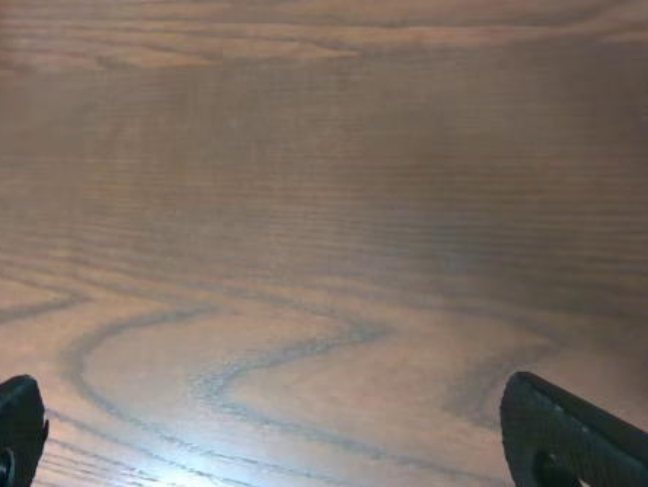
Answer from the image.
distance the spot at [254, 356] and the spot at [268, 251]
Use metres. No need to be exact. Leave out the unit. 0.06
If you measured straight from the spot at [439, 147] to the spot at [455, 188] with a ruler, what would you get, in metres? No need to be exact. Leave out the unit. 0.03
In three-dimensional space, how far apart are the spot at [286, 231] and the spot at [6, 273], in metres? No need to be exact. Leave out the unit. 0.20
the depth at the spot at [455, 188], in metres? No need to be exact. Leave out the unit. 0.28
